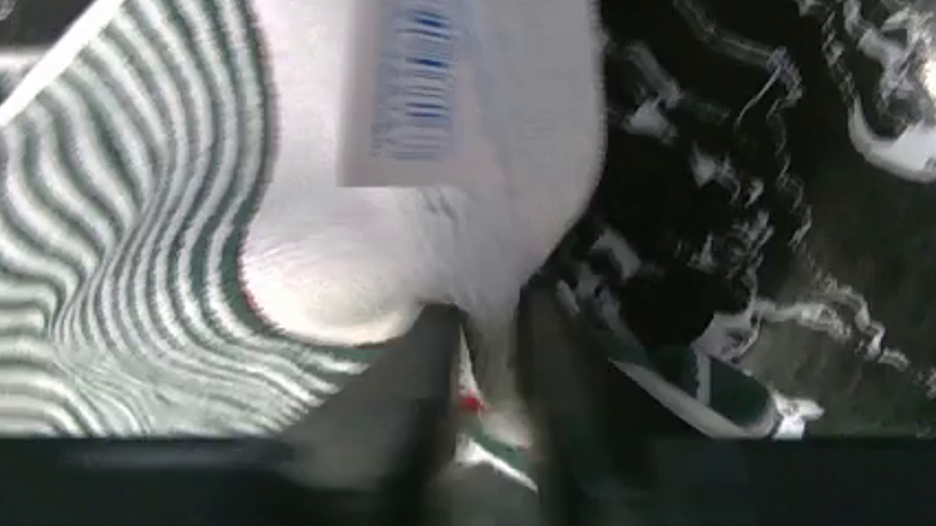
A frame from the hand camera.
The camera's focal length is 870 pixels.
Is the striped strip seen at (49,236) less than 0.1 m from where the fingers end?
no
